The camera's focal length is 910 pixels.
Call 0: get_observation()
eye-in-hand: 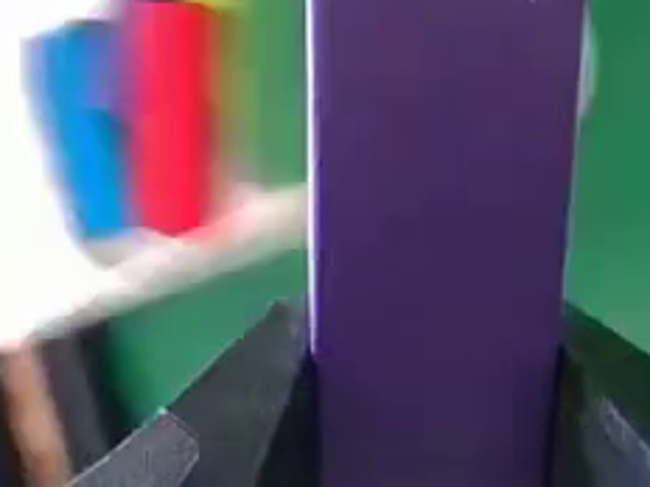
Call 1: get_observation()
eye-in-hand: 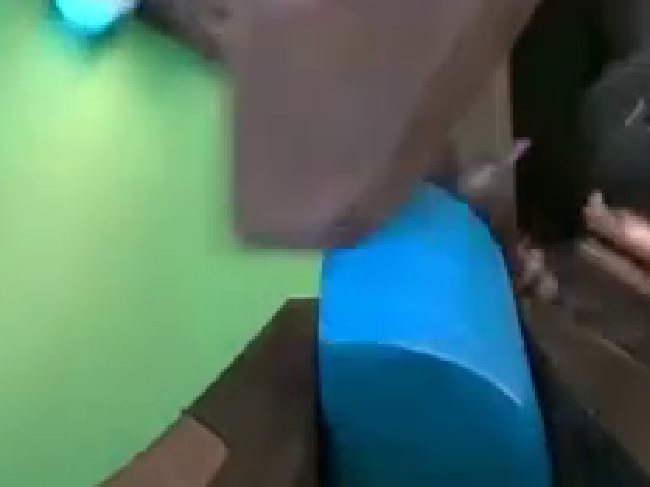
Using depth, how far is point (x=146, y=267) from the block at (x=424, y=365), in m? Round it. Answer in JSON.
{"answer_m": 0.30}
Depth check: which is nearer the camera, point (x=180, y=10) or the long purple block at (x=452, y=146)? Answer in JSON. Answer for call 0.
{"answer": "long purple block at (x=452, y=146)"}
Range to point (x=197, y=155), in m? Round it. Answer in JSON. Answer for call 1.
{"answer_m": 0.46}
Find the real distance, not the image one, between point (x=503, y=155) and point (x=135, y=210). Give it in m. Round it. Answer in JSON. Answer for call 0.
{"answer_m": 0.25}
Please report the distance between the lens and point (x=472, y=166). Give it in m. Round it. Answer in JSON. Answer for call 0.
{"answer_m": 0.09}
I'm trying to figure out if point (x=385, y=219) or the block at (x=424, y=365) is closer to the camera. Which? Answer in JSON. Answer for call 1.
{"answer": "block at (x=424, y=365)"}
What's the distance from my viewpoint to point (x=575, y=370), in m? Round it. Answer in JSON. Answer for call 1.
{"answer_m": 0.08}
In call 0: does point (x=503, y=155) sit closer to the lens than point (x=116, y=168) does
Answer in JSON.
{"answer": true}
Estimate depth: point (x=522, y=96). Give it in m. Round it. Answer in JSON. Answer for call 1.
{"answer_m": 0.16}
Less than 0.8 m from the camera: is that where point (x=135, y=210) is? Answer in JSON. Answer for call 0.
{"answer": true}
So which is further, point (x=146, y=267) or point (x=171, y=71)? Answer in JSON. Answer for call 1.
{"answer": "point (x=171, y=71)"}
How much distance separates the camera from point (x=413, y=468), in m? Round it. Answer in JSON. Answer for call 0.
{"answer_m": 0.10}
